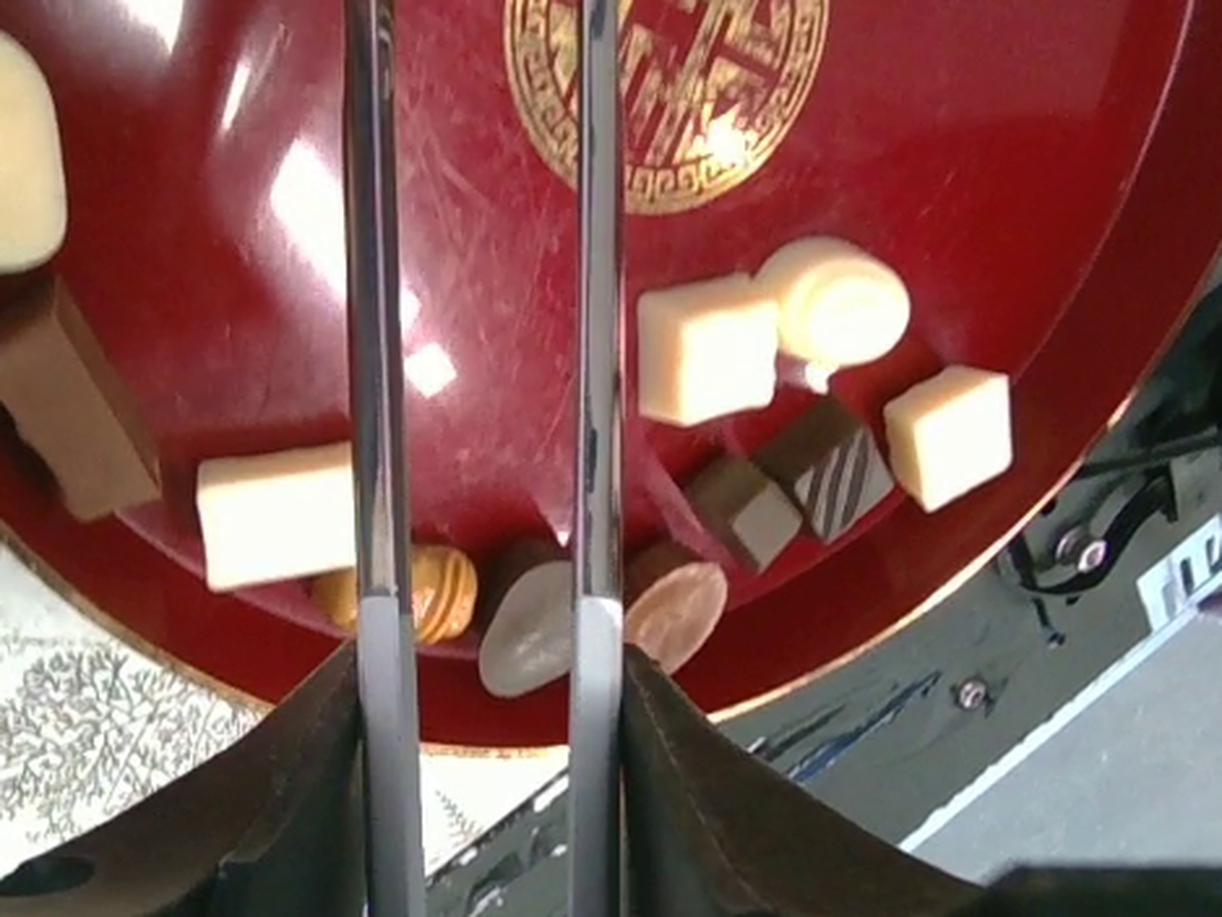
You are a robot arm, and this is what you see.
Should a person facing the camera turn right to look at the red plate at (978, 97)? no
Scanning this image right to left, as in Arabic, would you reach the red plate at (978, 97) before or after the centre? before
